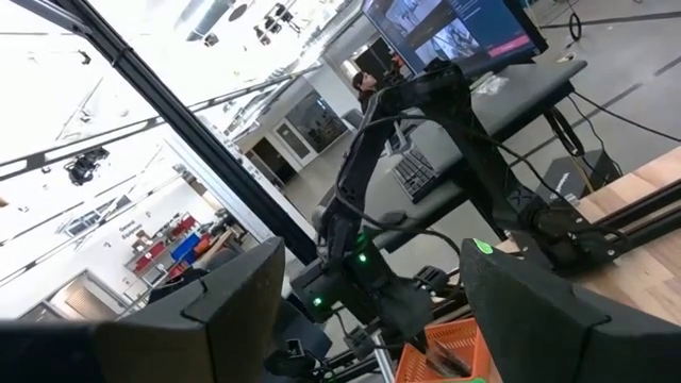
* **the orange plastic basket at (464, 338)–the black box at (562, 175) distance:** 161.2 centimetres
